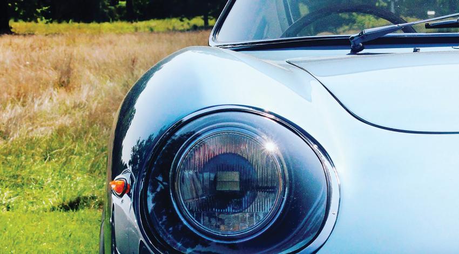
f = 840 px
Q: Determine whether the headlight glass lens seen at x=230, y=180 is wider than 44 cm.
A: no
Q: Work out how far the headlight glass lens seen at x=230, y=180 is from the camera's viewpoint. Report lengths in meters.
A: 1.405
